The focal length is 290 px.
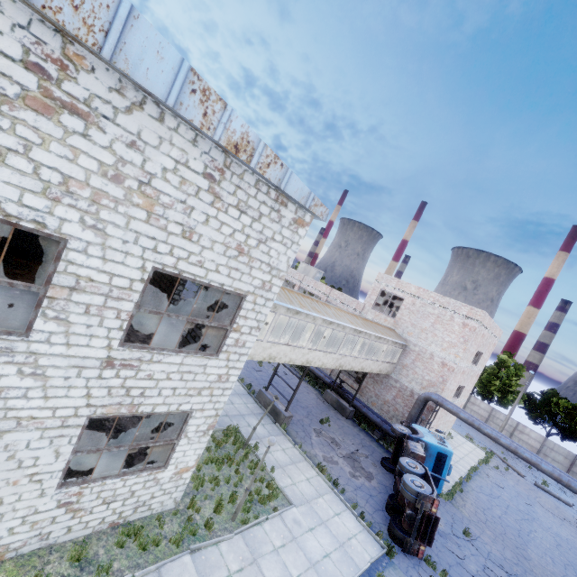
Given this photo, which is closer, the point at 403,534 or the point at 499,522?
the point at 403,534

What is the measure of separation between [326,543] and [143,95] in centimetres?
1556

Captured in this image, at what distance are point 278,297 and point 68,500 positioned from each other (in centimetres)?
951

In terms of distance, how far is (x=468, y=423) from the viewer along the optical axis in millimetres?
19047

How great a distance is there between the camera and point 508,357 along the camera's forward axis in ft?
138

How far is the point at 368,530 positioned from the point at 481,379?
37729 mm

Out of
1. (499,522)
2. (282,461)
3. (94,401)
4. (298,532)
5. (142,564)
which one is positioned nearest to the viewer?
(94,401)

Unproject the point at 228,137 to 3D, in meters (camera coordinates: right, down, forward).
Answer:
(-1.33, -3.34, 6.38)

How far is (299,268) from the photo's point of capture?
41812 millimetres

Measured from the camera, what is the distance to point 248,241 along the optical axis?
8.02 m

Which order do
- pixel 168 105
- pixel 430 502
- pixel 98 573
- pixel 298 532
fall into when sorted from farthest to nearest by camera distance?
pixel 430 502, pixel 298 532, pixel 98 573, pixel 168 105

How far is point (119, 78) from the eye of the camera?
16.8 ft

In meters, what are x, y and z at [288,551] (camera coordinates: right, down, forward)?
(0.02, 9.45, 10.38)

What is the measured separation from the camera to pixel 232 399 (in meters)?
18.4

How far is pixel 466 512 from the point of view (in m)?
18.2

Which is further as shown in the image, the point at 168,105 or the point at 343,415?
the point at 343,415

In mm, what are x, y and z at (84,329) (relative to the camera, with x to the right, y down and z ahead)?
(-4393, 883, 6207)

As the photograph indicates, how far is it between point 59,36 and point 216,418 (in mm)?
9903

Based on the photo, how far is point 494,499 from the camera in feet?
71.8

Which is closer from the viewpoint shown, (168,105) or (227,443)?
(168,105)

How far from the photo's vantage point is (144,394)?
7688mm

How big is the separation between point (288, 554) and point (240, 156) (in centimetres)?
1307

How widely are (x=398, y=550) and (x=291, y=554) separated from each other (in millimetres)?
5697
